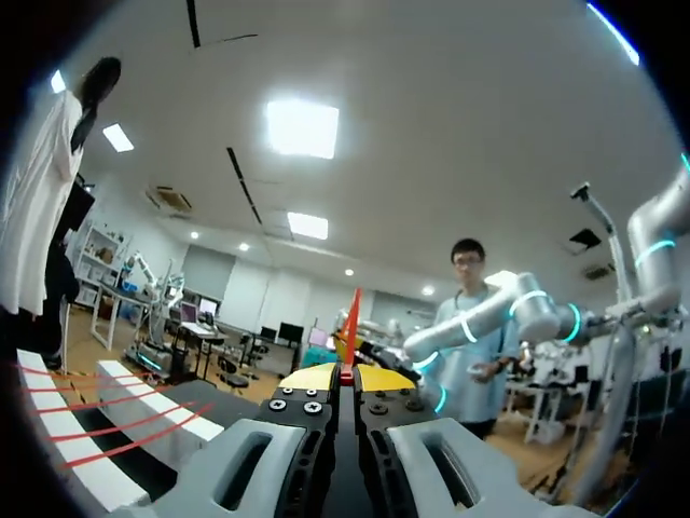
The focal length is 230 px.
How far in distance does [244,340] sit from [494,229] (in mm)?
3841

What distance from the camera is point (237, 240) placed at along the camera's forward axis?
4.101 metres

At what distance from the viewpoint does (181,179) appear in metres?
2.518

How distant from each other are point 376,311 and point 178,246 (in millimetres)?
5223

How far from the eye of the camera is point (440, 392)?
1.485 ft

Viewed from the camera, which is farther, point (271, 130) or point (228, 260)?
point (228, 260)

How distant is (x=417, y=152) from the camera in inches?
69.17

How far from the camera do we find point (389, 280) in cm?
458.0

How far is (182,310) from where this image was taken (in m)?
1.935

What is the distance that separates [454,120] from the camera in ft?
4.387

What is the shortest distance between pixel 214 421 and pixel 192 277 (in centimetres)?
572.3

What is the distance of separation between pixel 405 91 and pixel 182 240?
580.7cm

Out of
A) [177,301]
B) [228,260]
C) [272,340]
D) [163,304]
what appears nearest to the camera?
[163,304]

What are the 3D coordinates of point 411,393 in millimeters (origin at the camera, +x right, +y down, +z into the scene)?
(23, 48, 75)

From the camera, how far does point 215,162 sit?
217.2cm

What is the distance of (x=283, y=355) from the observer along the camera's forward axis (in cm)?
426.3

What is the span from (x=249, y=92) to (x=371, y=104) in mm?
995

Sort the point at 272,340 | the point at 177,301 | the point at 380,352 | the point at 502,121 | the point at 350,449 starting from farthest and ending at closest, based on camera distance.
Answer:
1. the point at 272,340
2. the point at 177,301
3. the point at 502,121
4. the point at 350,449
5. the point at 380,352

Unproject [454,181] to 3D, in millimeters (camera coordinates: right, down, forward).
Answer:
(1021, -839, 1973)

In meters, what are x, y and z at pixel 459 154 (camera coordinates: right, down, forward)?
(0.947, -0.973, 1.646)

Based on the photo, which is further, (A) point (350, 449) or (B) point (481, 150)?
(B) point (481, 150)

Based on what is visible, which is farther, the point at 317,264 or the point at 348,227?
the point at 317,264

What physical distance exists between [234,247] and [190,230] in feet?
3.712
